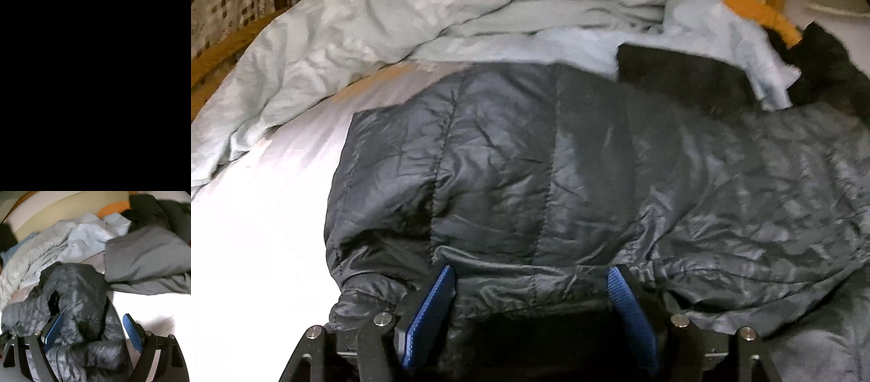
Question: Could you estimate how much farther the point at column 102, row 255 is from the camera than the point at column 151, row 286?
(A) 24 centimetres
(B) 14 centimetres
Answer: (A)

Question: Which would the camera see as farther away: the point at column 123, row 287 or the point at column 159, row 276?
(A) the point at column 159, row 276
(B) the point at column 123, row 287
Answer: (B)

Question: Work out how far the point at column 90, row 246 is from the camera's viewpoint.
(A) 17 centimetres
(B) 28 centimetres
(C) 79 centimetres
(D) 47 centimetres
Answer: (D)

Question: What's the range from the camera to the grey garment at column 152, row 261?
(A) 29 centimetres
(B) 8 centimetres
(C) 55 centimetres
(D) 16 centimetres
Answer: (D)

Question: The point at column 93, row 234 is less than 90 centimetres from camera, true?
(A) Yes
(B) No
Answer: (A)

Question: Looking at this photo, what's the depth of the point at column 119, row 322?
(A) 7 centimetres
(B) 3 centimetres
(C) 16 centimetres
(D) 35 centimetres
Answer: (C)

